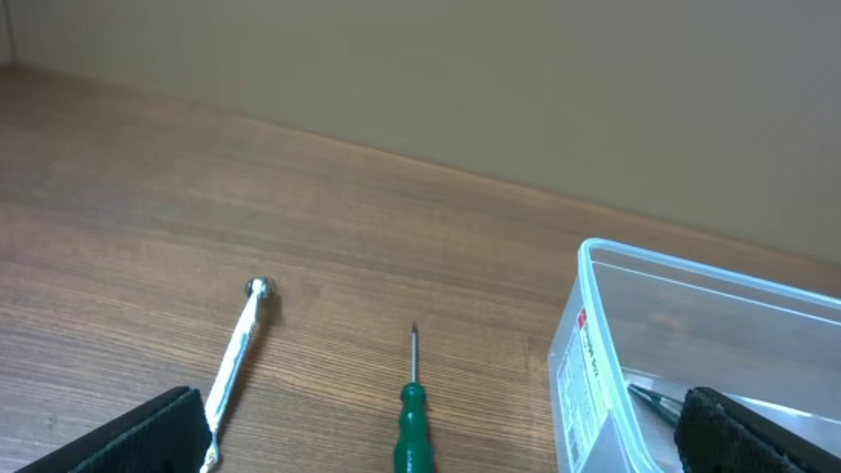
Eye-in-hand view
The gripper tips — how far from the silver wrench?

roughly 10.6 inches

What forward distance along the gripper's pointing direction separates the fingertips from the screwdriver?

roughly 4.5 inches

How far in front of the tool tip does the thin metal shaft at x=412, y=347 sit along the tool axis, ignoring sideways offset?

roughly 8.0 inches

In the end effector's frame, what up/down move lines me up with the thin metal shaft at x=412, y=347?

down: 5.9 inches

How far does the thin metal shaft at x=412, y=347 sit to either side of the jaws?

left: 1.0 inches

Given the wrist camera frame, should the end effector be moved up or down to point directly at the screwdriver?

down

